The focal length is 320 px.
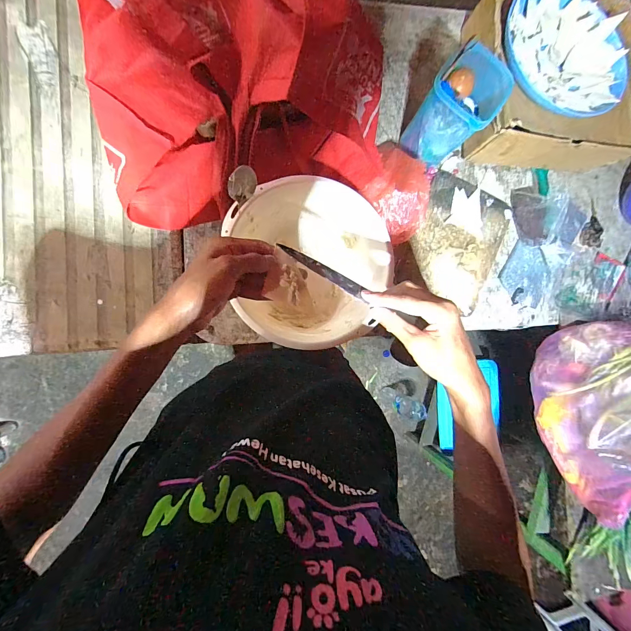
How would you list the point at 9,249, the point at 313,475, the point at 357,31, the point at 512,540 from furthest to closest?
the point at 9,249 → the point at 357,31 → the point at 512,540 → the point at 313,475

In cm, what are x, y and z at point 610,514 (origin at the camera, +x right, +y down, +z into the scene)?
(52.4, 35.5, 57.1)

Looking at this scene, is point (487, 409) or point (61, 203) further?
point (61, 203)

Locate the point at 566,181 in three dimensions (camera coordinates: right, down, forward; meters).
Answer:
(0.505, -0.270, 0.650)

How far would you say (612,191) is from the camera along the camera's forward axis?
66.3 cm

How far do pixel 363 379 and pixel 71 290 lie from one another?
1.211 metres

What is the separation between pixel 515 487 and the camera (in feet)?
2.892

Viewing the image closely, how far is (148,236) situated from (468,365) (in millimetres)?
500

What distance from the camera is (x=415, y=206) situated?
50.3 cm

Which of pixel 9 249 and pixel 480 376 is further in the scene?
pixel 9 249

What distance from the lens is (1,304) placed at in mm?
477

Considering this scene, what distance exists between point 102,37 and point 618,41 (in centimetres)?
77.2

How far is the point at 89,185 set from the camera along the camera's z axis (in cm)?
50.5

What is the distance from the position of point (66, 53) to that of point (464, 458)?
32.20 inches

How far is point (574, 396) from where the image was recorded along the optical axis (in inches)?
23.69

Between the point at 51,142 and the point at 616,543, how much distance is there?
4.211 ft

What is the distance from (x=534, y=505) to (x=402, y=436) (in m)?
0.705

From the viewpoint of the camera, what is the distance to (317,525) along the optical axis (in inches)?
8.71

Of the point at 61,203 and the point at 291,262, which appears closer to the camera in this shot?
the point at 291,262

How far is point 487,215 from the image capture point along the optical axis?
600 millimetres

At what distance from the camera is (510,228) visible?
2.034 feet

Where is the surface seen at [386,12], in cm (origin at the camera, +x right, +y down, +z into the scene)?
(13.1, -55.6, 59.3)

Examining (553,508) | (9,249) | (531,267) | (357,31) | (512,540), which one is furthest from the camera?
(553,508)
